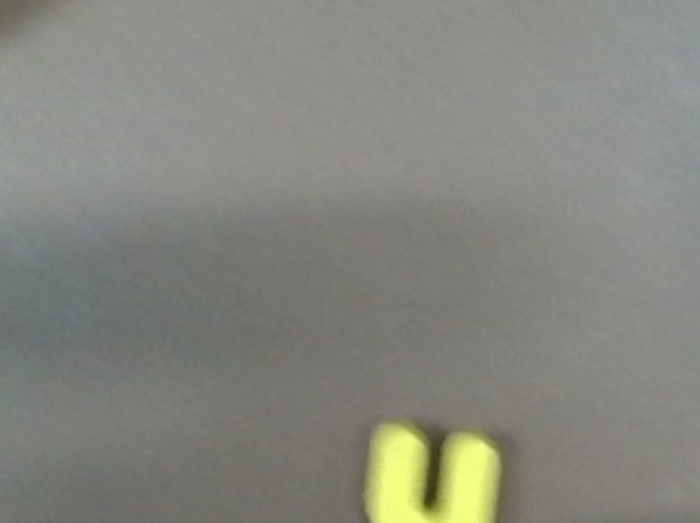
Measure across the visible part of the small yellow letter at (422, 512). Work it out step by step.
Actual size ≈ 2.5 cm
Endpoints: (367, 507), (493, 519)
Apparent size = sqrt((493 - 367)^2 + (519 - 507)^2) = 127 px
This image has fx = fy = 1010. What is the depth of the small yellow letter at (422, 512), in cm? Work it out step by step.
Depth = focal length * actual size / apparent size = 1010 * 2.5 / 127 = 19.9 cm
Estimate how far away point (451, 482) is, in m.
0.198
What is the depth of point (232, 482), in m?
0.206
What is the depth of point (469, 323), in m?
0.200
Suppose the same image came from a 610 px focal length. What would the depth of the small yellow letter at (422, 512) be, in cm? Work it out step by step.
Depth = focal length * actual size / apparent size = 610 * 2.5 / 127 = 12.0 cm
